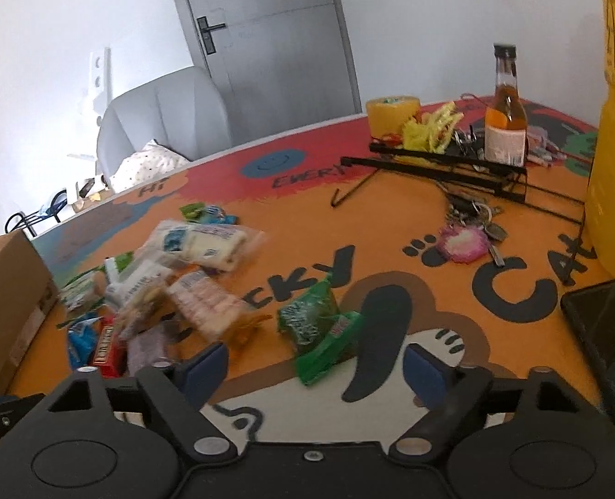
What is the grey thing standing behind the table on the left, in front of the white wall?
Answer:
It looks like the rounded back of a grey chair.
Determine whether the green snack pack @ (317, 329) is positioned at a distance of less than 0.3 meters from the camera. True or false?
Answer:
true
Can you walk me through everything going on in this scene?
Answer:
A table painted in orange, red and other colours, with lettering, a smiley face and paw prints, fills most of the view, and black gripper fingers show along the bottom edge. Small packets in clear, green, blue and red wrapping lie on the left and in the middle, while a bottle, a yellow roll, a black metal rack and some keys sit towards the right. Behind the table are a grey chair, white walls and a closed grey door.
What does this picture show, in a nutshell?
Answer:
It shows a brightly painted tabletop scattered with small packets and odds and ends, seen from just behind a black gripper.
